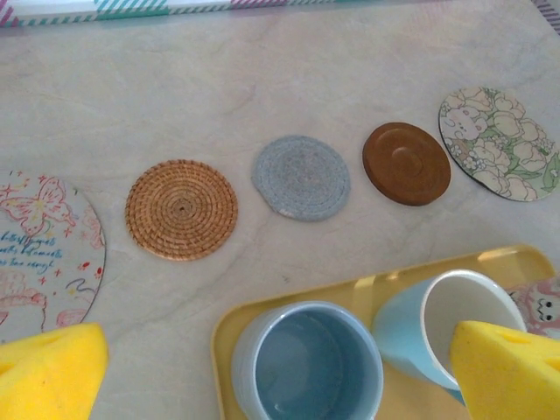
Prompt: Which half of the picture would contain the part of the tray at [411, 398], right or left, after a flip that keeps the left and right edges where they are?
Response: Right.

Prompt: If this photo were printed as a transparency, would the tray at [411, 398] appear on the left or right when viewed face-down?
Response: Left.

